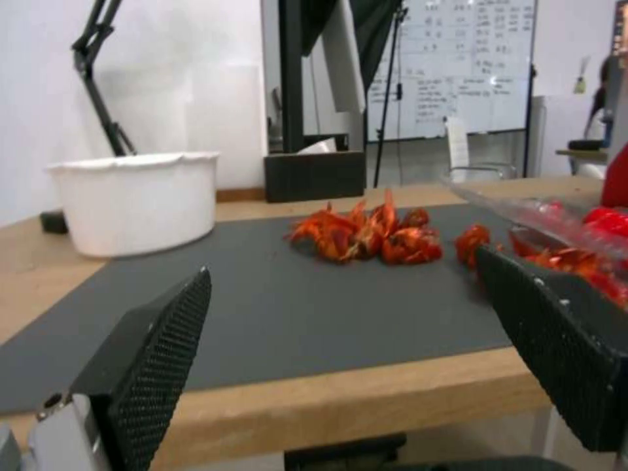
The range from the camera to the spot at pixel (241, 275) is 13.4 inches.
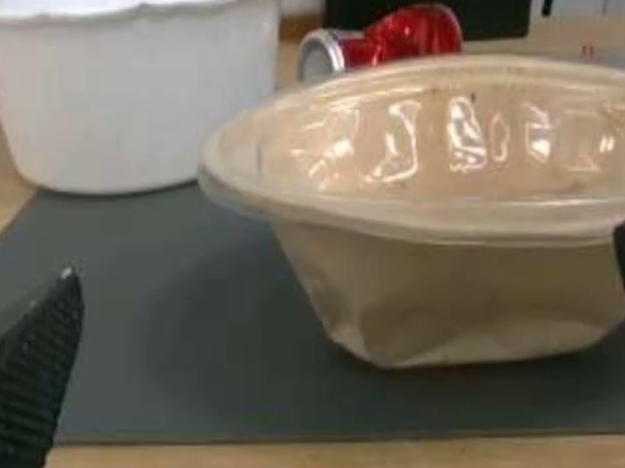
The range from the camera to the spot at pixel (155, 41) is 14.2 inches.
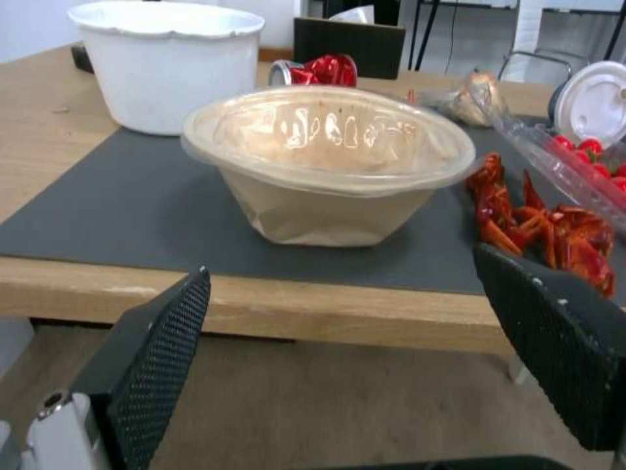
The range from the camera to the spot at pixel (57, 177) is 12.0 inches.
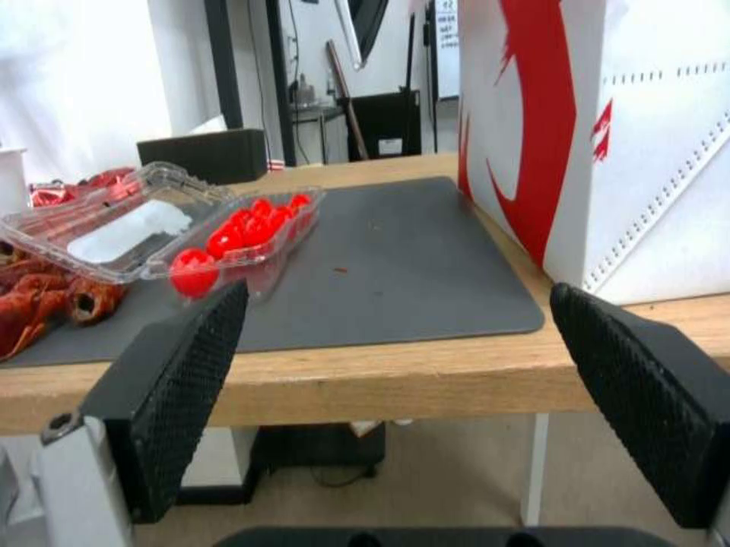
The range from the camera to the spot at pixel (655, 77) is 7.5 inches.
